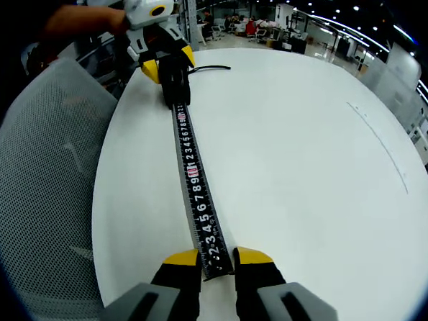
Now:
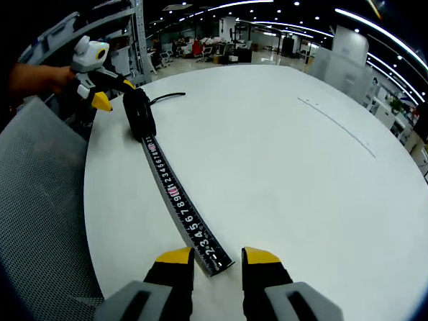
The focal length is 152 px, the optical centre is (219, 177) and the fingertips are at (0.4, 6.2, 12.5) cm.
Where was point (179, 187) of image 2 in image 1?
[200, 168]
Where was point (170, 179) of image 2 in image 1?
[193, 157]
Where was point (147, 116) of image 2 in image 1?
[182, 83]
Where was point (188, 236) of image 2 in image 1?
[195, 228]
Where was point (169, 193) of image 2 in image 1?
[187, 173]
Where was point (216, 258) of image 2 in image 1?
[219, 260]
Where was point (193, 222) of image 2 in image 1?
[204, 213]
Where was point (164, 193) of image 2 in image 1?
[182, 171]
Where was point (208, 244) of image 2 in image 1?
[214, 242]
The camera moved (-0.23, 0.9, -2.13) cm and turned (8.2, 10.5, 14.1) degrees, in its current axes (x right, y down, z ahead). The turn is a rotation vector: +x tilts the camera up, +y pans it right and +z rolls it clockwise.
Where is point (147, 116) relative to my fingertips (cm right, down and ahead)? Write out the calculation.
Match in image 1: (182, 83)
Lens distortion: too large to triangulate
Depth by eye: about 22.2 cm
Right of the camera: about -12.2 cm
Down from the camera: about -10.3 cm
From the fingertips = (right, down, depth) - fingertips = (-12.2, -10.3, 22.2) - (0.4, 6.2, 12.5) = (-12.6, -16.5, 9.7) cm
Would the fingertips close on that exact spot? no
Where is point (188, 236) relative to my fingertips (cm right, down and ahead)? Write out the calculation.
Match in image 1: (195, 228)
Lens distortion: too large to triangulate
Depth by eye: about 13.9 cm
Right of the camera: about -3.0 cm
Down from the camera: about 5.8 cm
From the fingertips = (right, down, depth) - fingertips = (-3.0, 5.8, 13.9) - (0.4, 6.2, 12.5) = (-3.4, -0.4, 1.4) cm
Would the fingertips close on that exact spot? maybe
